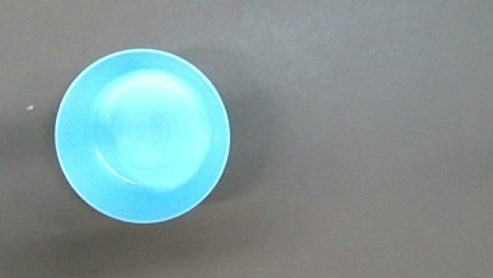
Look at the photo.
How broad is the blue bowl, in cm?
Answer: 12.8 cm
